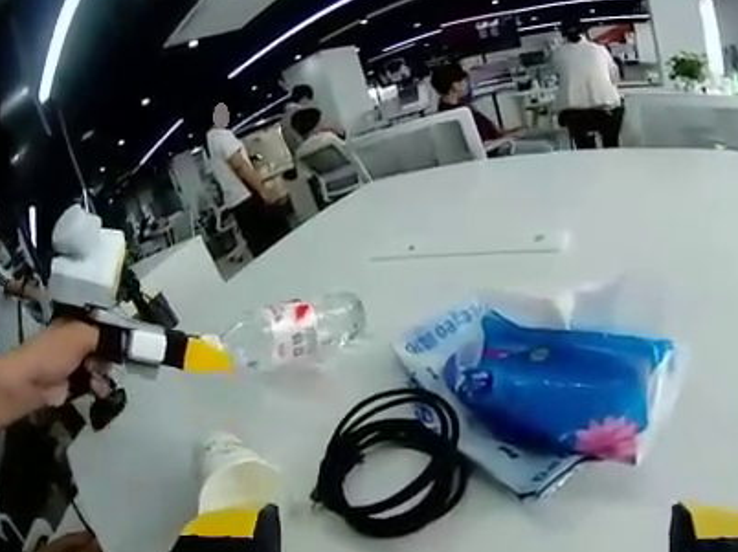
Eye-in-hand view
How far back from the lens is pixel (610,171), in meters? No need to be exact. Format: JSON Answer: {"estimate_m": 0.67}
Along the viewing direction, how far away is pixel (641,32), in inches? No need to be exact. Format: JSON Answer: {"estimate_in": 124}
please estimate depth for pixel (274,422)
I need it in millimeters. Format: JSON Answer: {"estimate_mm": 371}
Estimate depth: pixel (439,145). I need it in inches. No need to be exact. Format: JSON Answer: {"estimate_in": 48}
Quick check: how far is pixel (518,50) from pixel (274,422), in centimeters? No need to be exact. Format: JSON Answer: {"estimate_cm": 484}
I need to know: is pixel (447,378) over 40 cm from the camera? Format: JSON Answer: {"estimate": false}
